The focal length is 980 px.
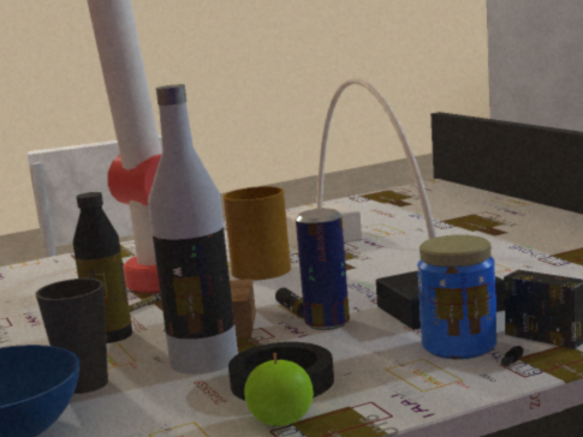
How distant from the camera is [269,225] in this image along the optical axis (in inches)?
52.50

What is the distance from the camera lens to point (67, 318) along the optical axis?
0.983m

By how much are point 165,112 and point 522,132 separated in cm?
80.4

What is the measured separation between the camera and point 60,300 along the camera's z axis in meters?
0.977

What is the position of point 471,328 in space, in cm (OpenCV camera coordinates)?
(18.3, 11.2, 100.4)

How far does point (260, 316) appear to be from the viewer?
1201 mm

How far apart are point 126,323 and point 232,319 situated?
0.173 metres

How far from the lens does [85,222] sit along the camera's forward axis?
1.129 meters

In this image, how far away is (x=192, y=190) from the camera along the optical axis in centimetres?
99.8

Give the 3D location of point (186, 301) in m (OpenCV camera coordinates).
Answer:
(-0.109, 0.087, 1.019)

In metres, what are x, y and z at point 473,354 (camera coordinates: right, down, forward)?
(0.186, 0.140, 1.011)

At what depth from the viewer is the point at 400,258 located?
138.7cm

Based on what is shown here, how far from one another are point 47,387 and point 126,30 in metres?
0.498

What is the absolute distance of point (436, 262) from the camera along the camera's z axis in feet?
3.274

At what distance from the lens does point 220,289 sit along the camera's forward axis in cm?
103.0

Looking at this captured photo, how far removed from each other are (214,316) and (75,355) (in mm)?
156
